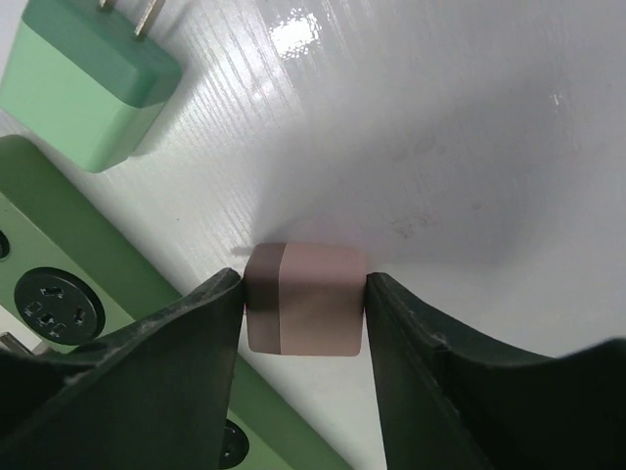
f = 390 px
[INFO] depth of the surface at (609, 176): 5.5 in.
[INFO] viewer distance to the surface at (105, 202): 6.4 in.
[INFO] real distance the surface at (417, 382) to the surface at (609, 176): 4.6 in.
